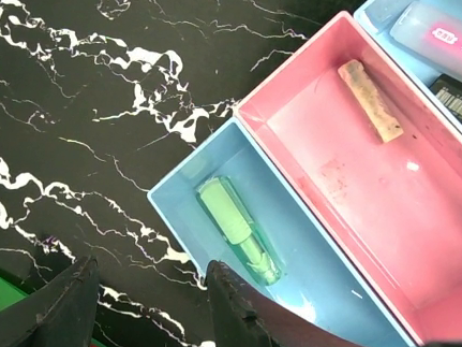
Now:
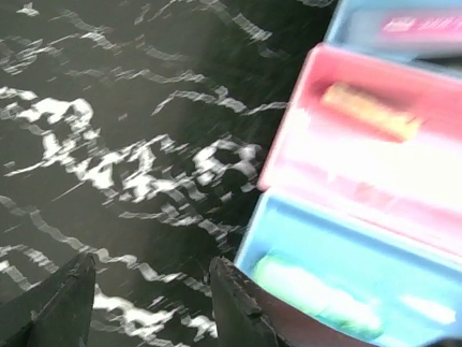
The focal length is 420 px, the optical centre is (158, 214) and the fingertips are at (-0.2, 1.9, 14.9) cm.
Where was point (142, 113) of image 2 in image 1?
[236, 70]
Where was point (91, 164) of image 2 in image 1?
[177, 118]
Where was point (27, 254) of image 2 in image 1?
[100, 201]
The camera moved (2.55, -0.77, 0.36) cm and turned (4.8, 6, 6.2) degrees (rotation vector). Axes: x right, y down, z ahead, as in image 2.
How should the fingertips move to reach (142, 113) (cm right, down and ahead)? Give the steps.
Match in image 1: (236, 70)
Lens distortion: small
With the camera's turn undone = (236, 70) rotated by (-4.8, -6, -6.2) degrees = (176, 105)
Disparity in x = 176 - 142 = 34 px
Pixels from centre = 176 - 158 = 18 px
Depth = (focal length × move right - pixels from centre × move ahead) / disparity = (420 × 2.55 - 18 × 0.36) / 34 = (1071 - 6.48) / 34 = 1064.52 / 34 = 31.3 cm
Right of the camera = (x - centre x) × depth / focal length = (142 - 158) × 31.3 / 420 = -1.2 cm
Down from the camera = (y - centre y) × depth / focal length = (113 - 214) × 31.3 / 420 = -7.5 cm
Offset = (right, down, depth) - fingertips = (-1.2, -7.5, 31.3) - (-0.2, 1.9, 14.9) = (-1.0, -9.4, 16.4) cm
Between the fingers? no
